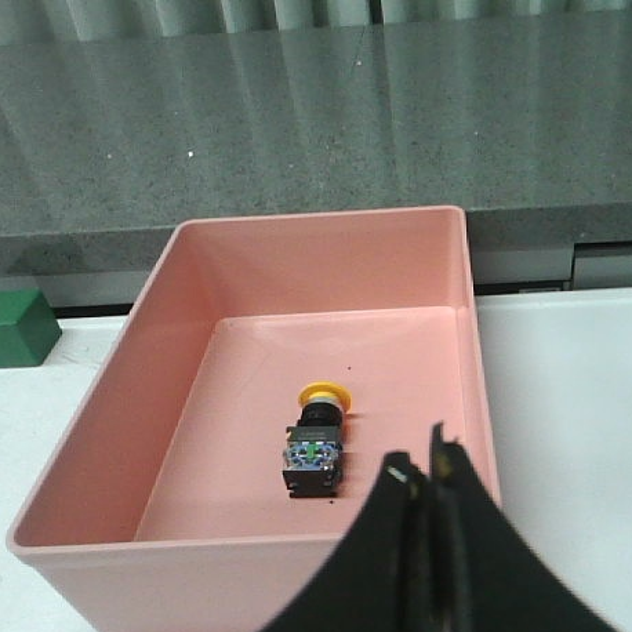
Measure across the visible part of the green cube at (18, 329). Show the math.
Real size ≈ 6.6 cm
Endpoints: (18, 290), (18, 366)
Size in the image = 366 - 290 = 76 px
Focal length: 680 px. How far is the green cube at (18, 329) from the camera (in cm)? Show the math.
Distance = focal length × real size / size in the image = 680 × 6.6 / 76 = 59.1 cm
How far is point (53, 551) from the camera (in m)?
0.320
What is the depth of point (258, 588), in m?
0.345
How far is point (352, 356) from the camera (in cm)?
56.9
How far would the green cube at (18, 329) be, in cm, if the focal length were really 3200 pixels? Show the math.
Distance = focal length × real size / size in the image = 3200 × 6.6 / 76 = 277.9 cm
